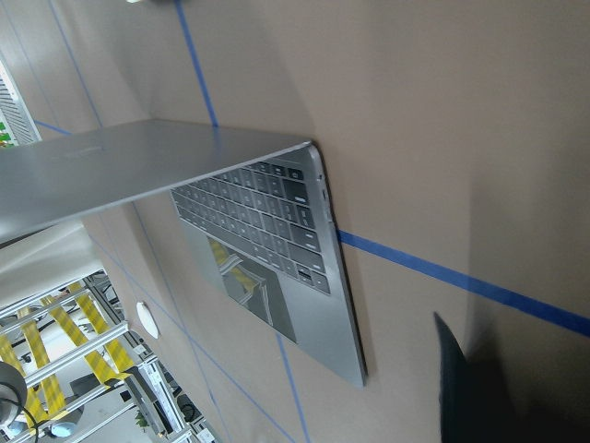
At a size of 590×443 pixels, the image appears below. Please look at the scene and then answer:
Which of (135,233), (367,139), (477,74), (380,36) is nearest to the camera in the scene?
(477,74)

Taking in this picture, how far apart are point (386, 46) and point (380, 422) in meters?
0.311

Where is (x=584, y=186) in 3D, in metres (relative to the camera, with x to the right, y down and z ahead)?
(0.107, -0.012, 0.157)

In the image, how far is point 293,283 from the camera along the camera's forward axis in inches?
14.17

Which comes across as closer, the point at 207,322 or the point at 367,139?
the point at 367,139

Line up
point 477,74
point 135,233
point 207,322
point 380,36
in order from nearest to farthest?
point 477,74 → point 380,36 → point 207,322 → point 135,233

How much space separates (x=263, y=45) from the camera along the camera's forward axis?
26.8 centimetres

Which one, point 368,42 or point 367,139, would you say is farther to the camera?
point 367,139

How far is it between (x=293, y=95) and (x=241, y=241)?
17.8 centimetres

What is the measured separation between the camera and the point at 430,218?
0.728ft

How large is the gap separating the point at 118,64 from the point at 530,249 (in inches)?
18.61

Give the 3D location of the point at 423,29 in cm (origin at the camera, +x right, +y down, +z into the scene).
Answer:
(5.4, -8.0, 18.0)

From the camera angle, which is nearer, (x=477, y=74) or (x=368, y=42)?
(x=477, y=74)

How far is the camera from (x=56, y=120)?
0.970 m

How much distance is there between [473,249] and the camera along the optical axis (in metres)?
0.209

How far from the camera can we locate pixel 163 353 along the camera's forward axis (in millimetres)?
1251

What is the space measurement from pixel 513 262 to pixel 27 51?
3.376 ft

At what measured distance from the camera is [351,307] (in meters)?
0.324

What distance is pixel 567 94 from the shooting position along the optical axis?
0.486 feet

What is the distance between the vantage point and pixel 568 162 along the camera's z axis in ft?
0.517

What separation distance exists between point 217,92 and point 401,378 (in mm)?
261

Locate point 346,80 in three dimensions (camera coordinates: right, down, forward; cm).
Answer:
(2.7, -7.4, 22.6)

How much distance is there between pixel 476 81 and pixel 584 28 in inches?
1.63
